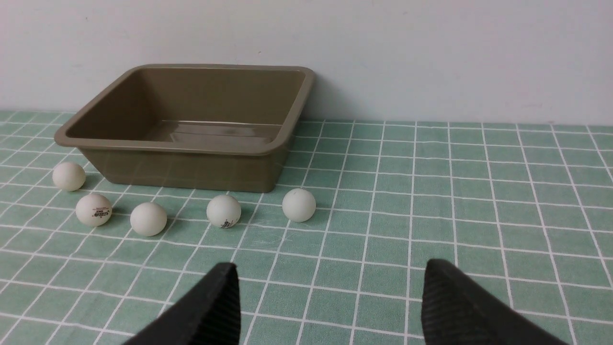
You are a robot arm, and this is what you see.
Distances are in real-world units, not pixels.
Distance of point [252, 132] relative to point [143, 155]? Tell me briefly.
Answer:
Looks like 189 millimeters.
Report the depth value at point [269, 255]. Answer in a sentence.
Answer:
I'd estimate 488 millimeters.
Does the gap between the lens and point [404, 316] exceed 200 millimeters?
Answer:
yep
Give the depth of point [277, 150] relative to the camera. Answer in a sentence.
Answer:
It's 499 millimeters away.
